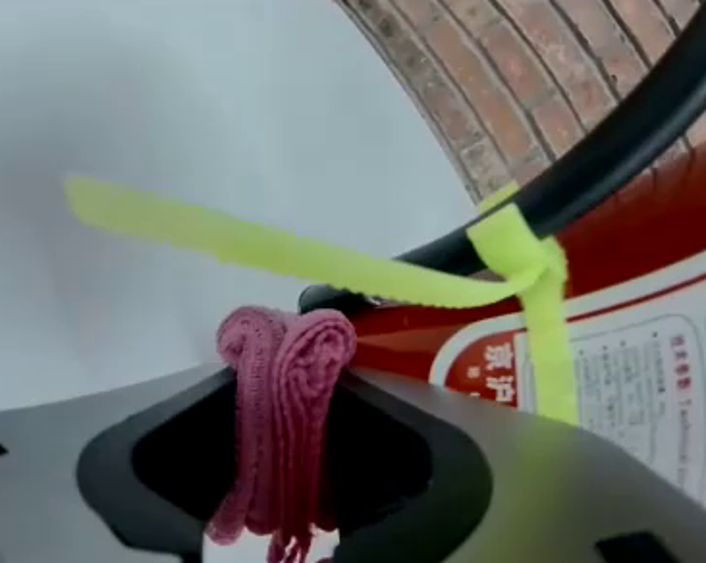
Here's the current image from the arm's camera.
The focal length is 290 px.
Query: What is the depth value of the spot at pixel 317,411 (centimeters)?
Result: Estimated at 9.4 cm.
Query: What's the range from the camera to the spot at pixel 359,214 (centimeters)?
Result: Roughly 25.7 cm from the viewpoint.
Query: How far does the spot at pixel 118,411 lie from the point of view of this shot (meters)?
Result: The camera is 0.058 m from the spot at pixel 118,411.
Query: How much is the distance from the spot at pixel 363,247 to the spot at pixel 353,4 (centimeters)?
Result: It's about 45.4 cm.
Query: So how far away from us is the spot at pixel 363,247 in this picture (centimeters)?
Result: Looks like 25.1 cm.
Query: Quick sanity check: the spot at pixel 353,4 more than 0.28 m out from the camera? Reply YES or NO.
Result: YES.
